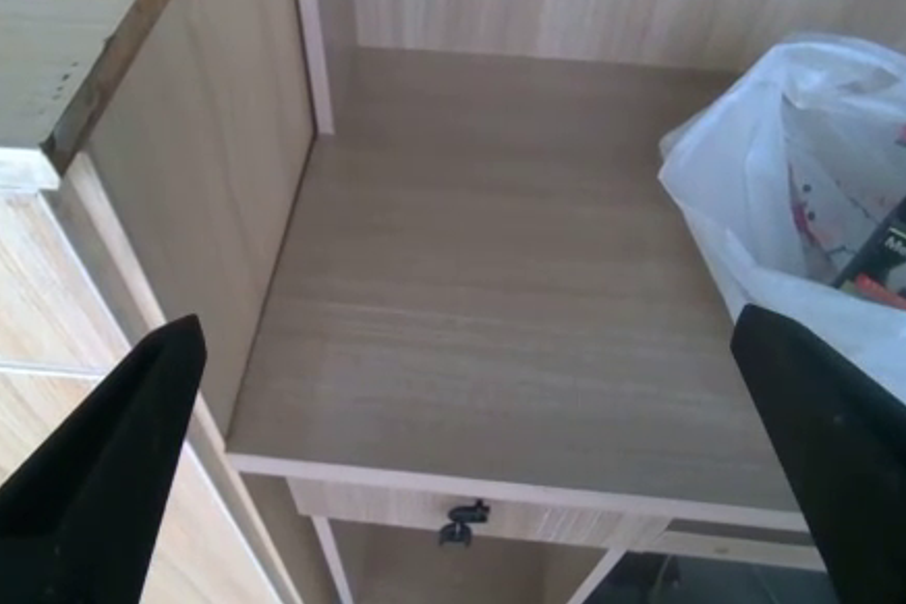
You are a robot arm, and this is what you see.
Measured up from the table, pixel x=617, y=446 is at 0.0 cm.
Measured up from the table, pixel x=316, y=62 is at 7.2 cm.
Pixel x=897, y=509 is 32.5 cm above the table.
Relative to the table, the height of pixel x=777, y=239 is 2.3 cm.
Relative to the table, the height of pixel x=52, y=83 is 25.3 cm.
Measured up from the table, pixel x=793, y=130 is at 4.5 cm.
